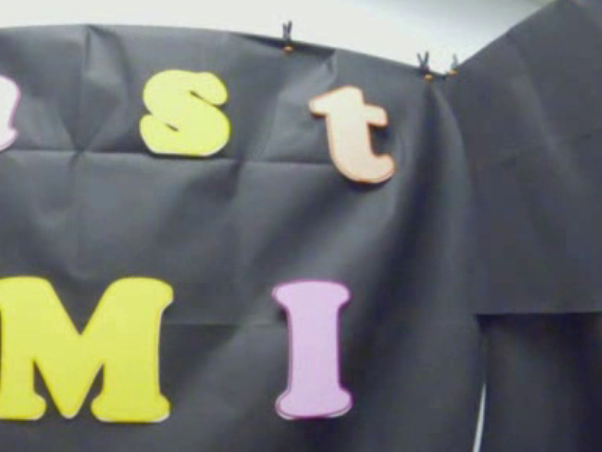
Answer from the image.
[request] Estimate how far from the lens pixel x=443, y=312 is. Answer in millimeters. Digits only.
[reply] 1141
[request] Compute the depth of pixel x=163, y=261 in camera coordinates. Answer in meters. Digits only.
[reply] 0.988
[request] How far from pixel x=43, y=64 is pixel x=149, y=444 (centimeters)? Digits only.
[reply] 102.3
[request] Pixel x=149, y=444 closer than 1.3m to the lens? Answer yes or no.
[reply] Yes.
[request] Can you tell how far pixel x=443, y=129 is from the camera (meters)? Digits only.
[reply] 1.322
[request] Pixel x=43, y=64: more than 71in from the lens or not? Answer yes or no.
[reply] No.
